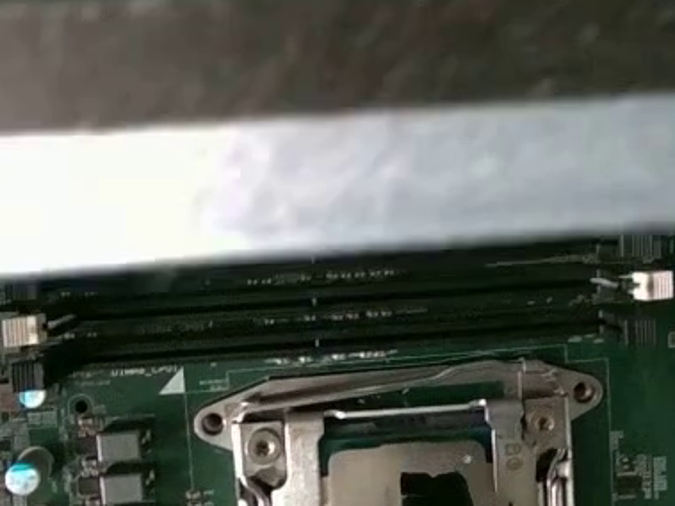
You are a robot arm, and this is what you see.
The camera sees the spot at [121, 335] at a depth of 7.0 inches.
For the spot at [586, 0] versus the spot at [593, 360], closer to the camera is the spot at [586, 0].
The z-distance from the camera to the cpu cover located at [392, 444] is 6.8 inches.
The segment joining the spot at [59, 348] and the cpu cover located at [392, 444] has a length of 3.3 inches.
